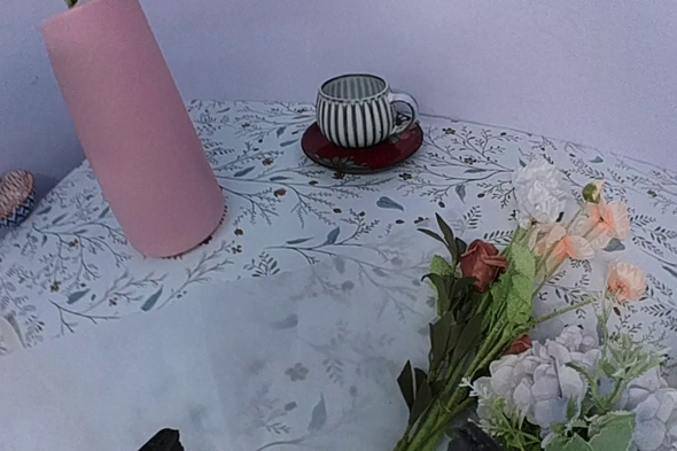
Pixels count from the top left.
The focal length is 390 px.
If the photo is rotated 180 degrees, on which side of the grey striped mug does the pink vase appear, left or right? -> right
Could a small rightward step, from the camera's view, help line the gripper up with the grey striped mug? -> yes
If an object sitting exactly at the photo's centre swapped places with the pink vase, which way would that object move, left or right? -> left
